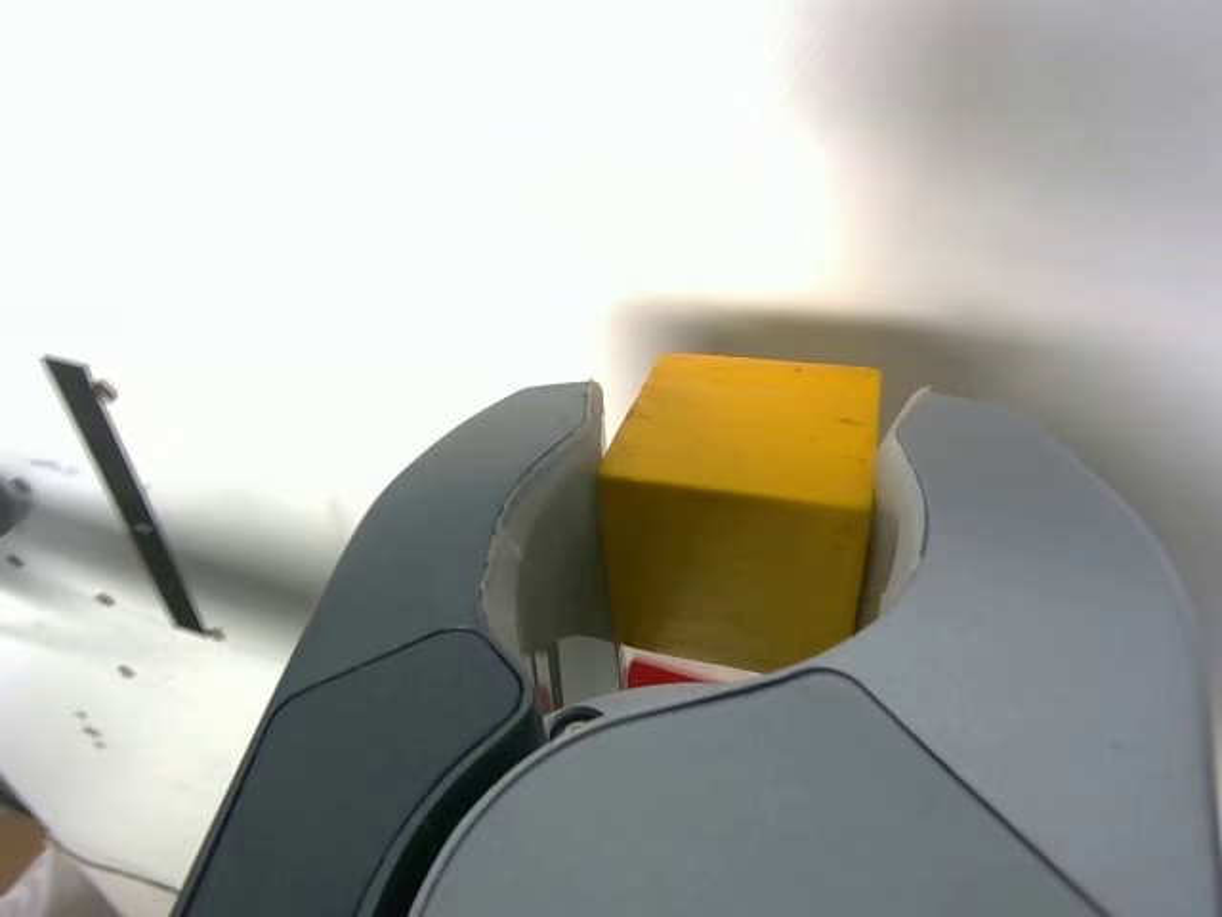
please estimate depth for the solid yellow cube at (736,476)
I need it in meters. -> around 0.106 m
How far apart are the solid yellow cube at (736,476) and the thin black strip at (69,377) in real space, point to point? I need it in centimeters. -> around 26.9 cm
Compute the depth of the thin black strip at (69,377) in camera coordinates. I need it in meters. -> around 0.268 m
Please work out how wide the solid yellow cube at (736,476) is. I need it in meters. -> around 0.038 m
